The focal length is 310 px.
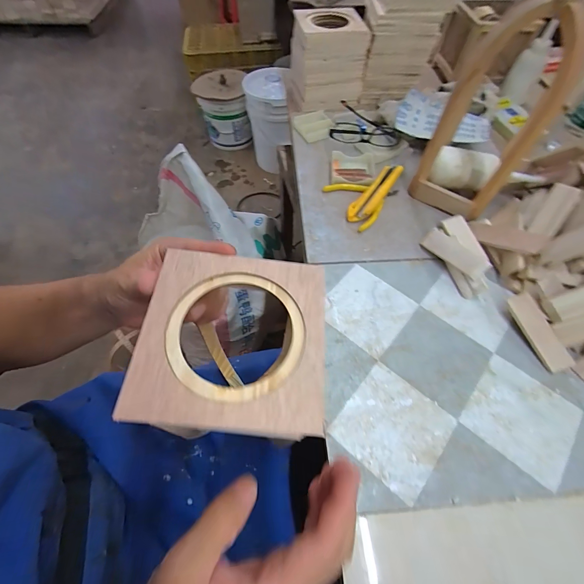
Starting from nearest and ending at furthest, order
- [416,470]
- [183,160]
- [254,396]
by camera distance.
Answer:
[254,396] < [416,470] < [183,160]

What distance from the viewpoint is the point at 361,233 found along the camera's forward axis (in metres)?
0.483

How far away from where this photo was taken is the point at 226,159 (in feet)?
5.524

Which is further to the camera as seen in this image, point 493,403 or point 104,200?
point 104,200

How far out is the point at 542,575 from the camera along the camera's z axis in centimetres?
27.3

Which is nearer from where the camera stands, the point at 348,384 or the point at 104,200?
the point at 348,384

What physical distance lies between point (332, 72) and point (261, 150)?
0.994 metres

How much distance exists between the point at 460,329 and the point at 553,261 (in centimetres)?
15.2

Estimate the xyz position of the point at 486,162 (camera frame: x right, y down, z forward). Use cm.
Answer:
(30.5, -20.3, 47.9)

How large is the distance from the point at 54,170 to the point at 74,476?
1.922 m

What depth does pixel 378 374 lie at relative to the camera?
1.208ft

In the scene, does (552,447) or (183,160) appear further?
(183,160)

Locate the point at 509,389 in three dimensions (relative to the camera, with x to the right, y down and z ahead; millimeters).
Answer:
(259, 116, 364)

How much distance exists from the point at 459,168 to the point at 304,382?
457 mm

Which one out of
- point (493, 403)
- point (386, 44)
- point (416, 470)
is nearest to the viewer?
point (416, 470)

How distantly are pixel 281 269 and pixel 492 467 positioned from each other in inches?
12.18

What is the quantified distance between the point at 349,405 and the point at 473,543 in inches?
6.32

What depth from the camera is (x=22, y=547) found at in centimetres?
22.6

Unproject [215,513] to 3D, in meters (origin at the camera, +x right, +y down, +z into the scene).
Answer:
(-0.048, 0.140, 0.193)

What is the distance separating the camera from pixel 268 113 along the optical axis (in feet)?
4.474

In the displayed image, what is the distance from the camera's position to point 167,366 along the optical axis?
196 mm

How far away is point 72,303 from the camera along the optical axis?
30.8 cm

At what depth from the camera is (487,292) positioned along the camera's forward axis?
1.419ft
